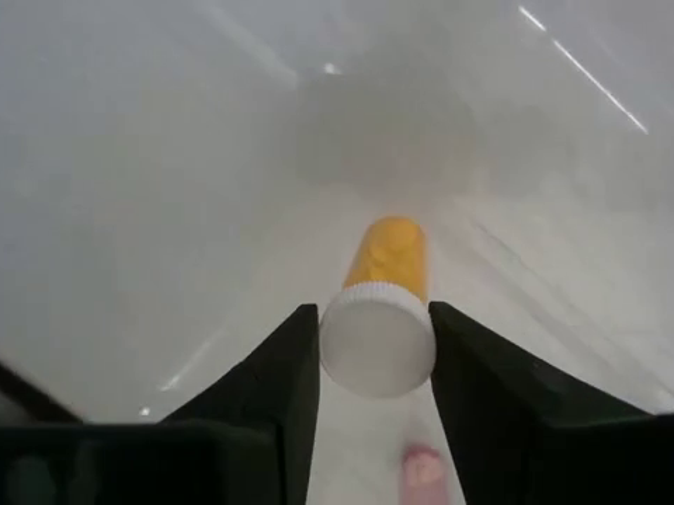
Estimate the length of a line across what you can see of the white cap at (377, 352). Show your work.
Real size ≈ 2.6 cm
Edges: (377, 282), (377, 396)
Size in the image = 396 − 282 = 114 px
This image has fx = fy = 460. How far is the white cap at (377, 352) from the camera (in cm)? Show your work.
Distance = focal length × real size ÷ size in the image = 460 × 2.6 ÷ 114 = 10.5 cm
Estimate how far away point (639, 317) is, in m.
0.188
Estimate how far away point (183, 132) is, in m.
0.190
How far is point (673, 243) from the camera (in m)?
0.175
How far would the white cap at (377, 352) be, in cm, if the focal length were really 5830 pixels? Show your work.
Distance = focal length × real size ÷ size in the image = 5830 × 2.6 ÷ 114 = 133.0 cm
